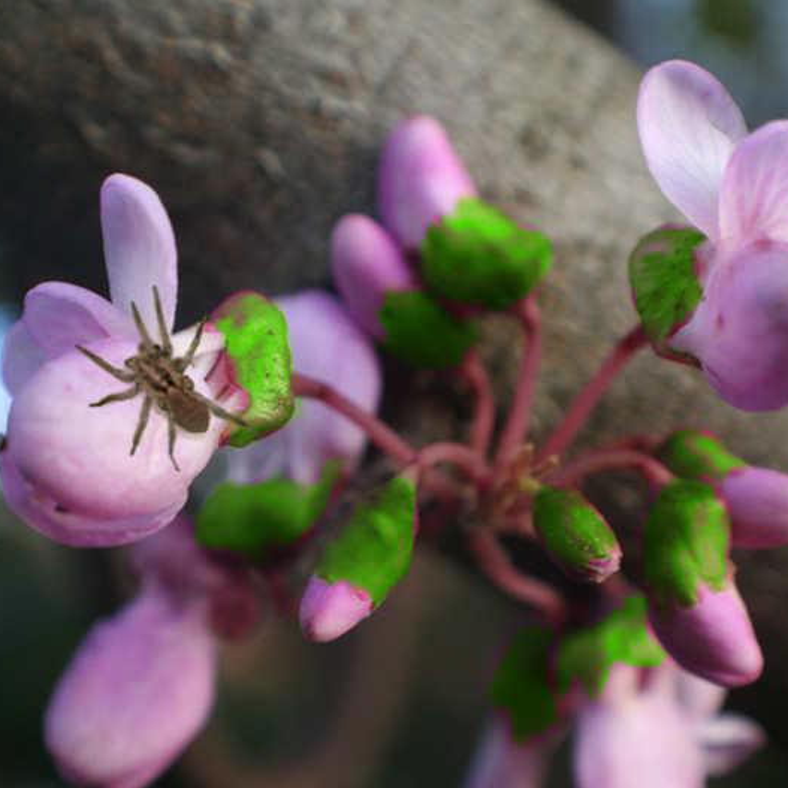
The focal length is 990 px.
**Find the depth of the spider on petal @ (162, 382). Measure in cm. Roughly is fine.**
4 centimeters

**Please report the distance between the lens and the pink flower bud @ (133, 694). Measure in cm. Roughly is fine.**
5 centimeters

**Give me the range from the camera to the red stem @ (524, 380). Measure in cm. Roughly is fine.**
5 centimeters

